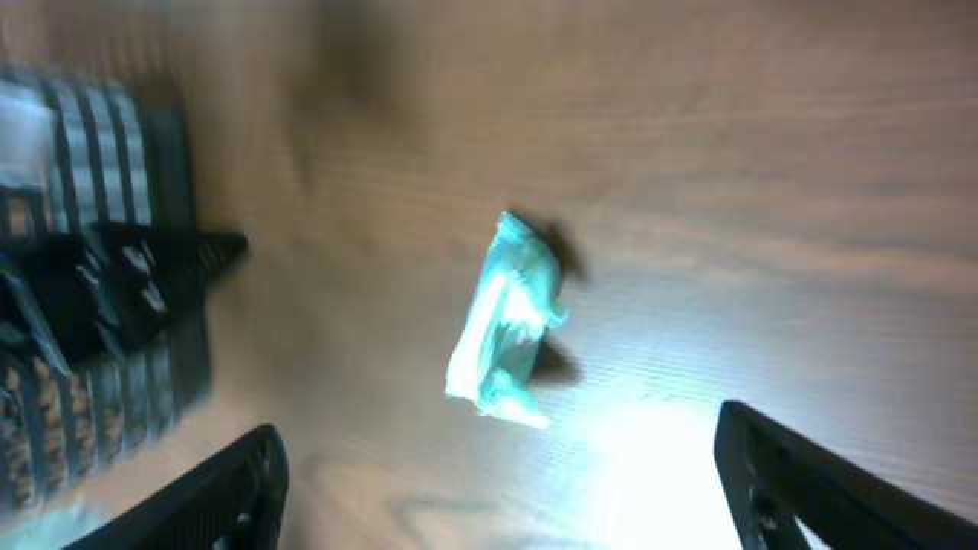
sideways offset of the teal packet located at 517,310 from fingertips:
1.7 cm to the right
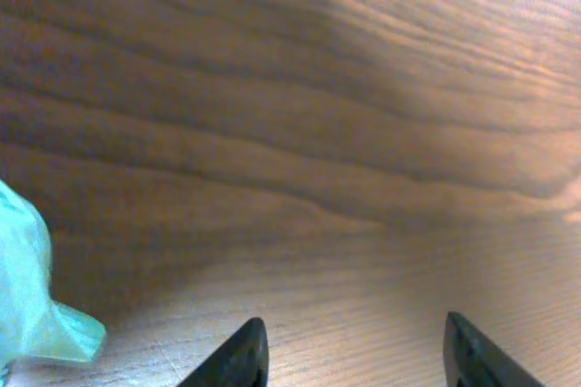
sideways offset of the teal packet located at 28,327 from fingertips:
7.8 cm to the left
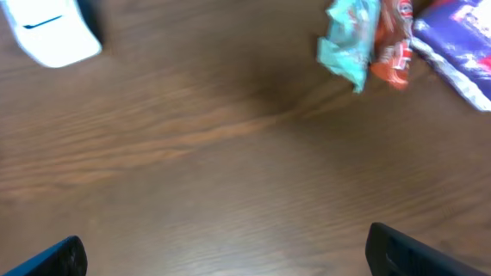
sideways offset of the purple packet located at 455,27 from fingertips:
24.1 cm to the right
